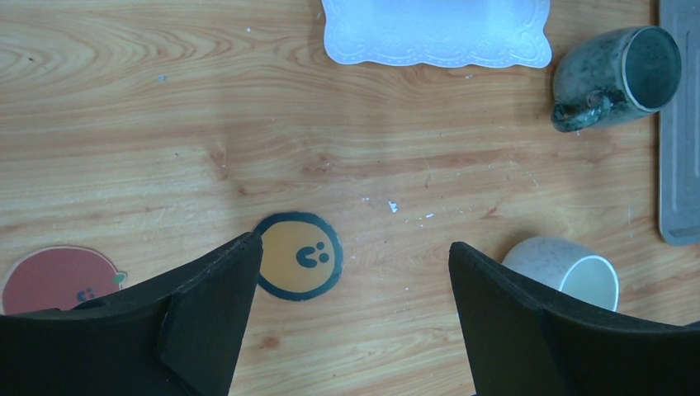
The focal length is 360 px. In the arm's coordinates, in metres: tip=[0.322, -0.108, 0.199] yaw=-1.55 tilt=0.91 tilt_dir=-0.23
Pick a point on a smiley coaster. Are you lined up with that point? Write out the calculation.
Smiley coaster: at (302, 251)
Spot straight below the gripper: (296, 220)
Offset right in the picture ~ 0.006 m
Offset up in the picture ~ -0.029 m
Picture right, in the arm's axes = (cos(yaw), sin(yaw)) = (cos(-1.55), sin(-1.55)) = (0.021, -1.000)
Picture up, in the arm's axes = (-sin(yaw), cos(yaw)) = (1.000, 0.021)
Move = offset right * picture right + offset up * picture up = 0.006 * (0.021, -1.000) + (-0.029) * (1.000, 0.021) = (-0.029, -0.007) m
Target = tip + move = (0.322, -0.108) + (-0.029, -0.007) = (0.293, -0.115) m
Length of the move = sqrt((-0.029)**2 + (-0.007)**2) = 0.030 m
Lined up (within 0.02 m)? 0.030 >= 0.02, so no
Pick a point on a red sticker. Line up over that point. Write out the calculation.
Red sticker: at (64, 275)
Spot straight below the gripper: (296, 220)
Offset right in the picture ~ -0.181 m
Offset up in the picture ~ -0.044 m
Picture right, in the arm's axes = (cos(yaw), sin(yaw)) = (cos(-1.55), sin(-1.55)) = (0.021, -1.000)
Picture up, in the arm's axes = (-sin(yaw), cos(yaw)) = (1.000, 0.021)
Move = offset right * picture right + offset up * picture up = -0.181 * (0.021, -1.000) + (-0.044) * (1.000, 0.021) = (-0.048, 0.180) m
Target = tip + move = (0.322, -0.108) + (-0.048, 0.180) = (0.274, 0.072) m
Length of the move = sqrt((-0.048)**2 + 0.180**2) = 0.186 m
Lined up to begin with (within 0.02 m)? 0.186 >= 0.02, so no
